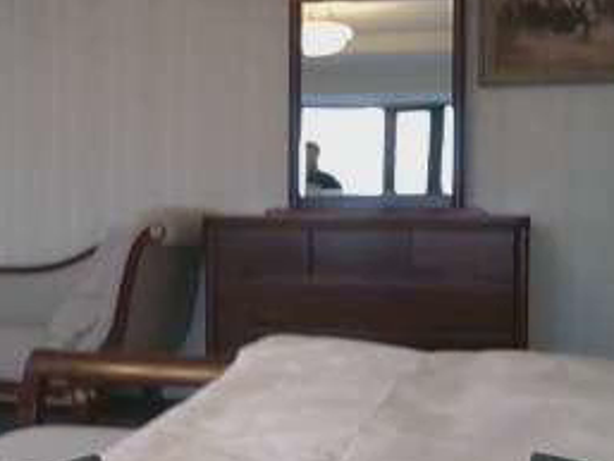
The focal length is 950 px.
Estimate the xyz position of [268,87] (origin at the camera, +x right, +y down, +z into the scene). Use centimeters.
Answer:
(-16.0, -58.1, 383.8)

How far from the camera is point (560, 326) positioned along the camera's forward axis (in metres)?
3.644

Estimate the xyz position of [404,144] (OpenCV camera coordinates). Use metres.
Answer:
(0.378, -0.336, 3.721)

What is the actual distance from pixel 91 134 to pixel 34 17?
57.1cm

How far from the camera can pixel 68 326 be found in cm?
344.6

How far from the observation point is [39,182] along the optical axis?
4.030m

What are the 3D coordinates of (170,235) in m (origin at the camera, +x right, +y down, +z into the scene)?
(-0.471, 0.016, 3.215)

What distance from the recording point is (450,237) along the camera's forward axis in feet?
10.645

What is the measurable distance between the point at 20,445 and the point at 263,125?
7.632 feet

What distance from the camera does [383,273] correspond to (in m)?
3.288

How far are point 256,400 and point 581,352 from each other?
8.478ft

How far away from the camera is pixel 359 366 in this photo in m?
1.514

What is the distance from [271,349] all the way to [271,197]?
2.131 m

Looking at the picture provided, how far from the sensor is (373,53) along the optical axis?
3.730 meters

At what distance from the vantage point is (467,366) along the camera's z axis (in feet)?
5.058

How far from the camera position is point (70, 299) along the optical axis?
3.609 m

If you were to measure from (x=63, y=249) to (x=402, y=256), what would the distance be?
5.130 ft

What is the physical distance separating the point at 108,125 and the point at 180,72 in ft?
1.254
